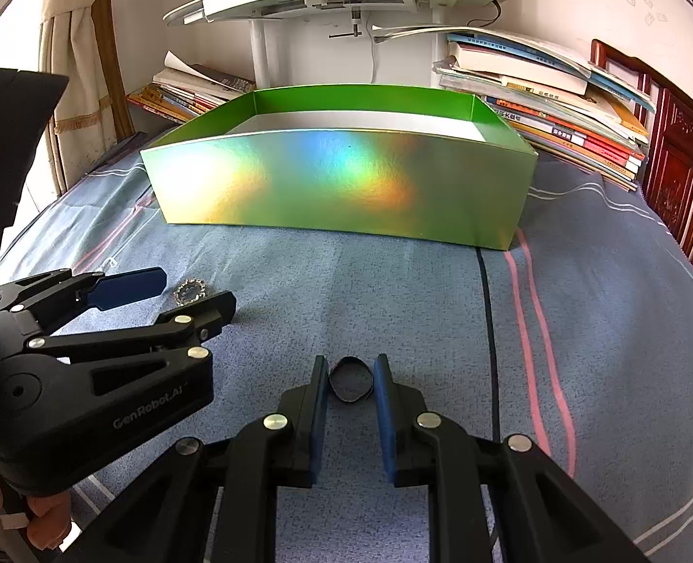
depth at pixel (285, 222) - 205 millimeters
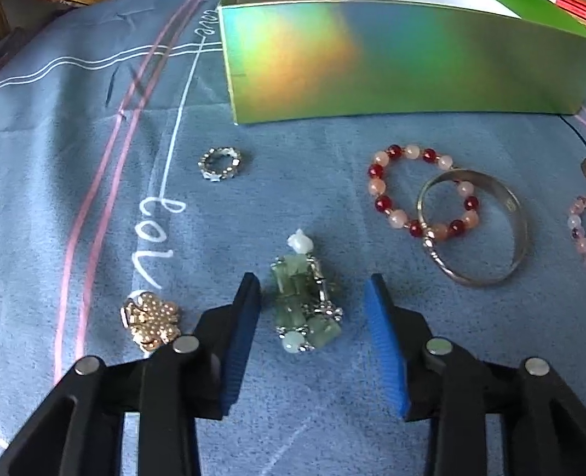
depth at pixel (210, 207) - 156 millimeters
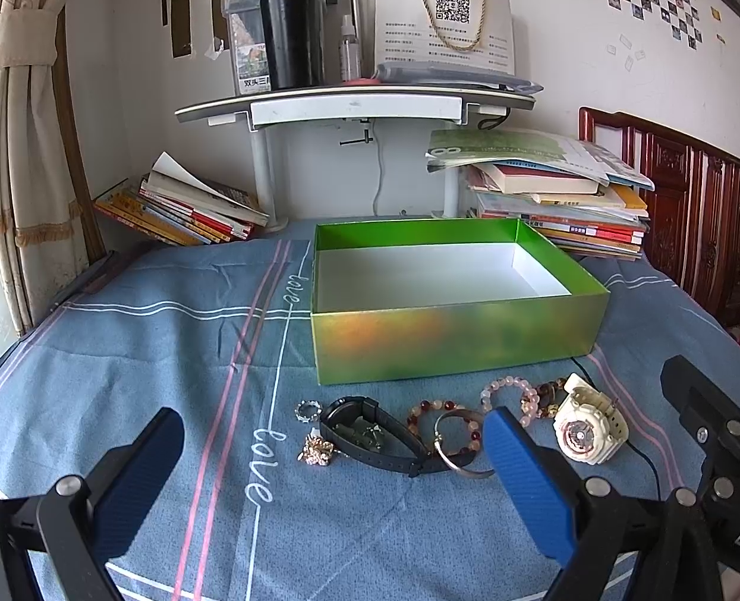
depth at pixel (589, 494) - 64 millimeters
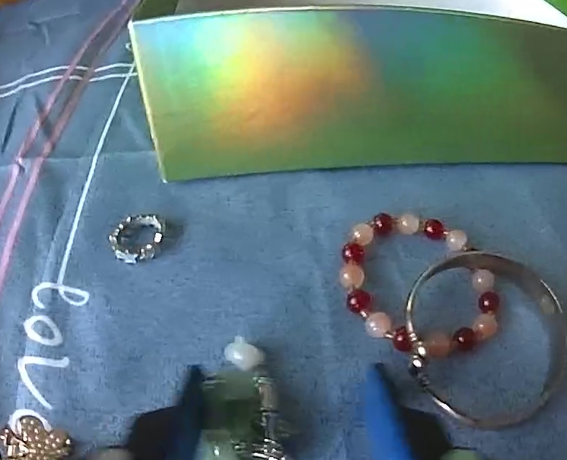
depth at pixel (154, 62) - 141 millimeters
